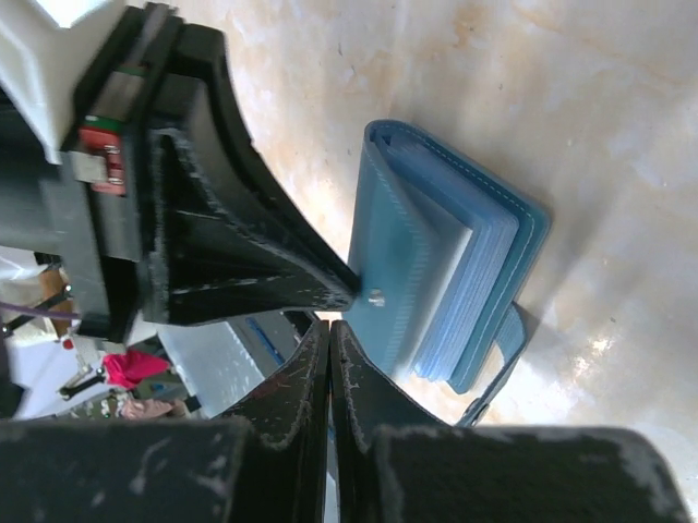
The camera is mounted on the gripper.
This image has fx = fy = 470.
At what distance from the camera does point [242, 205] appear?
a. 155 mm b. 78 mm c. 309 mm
a
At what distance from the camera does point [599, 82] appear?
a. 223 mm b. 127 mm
b
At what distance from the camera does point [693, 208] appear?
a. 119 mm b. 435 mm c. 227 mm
a
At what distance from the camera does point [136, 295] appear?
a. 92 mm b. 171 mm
b
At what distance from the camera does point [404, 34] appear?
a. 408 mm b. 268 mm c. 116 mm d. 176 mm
d
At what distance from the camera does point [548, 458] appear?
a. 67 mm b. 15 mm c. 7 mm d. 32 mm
d
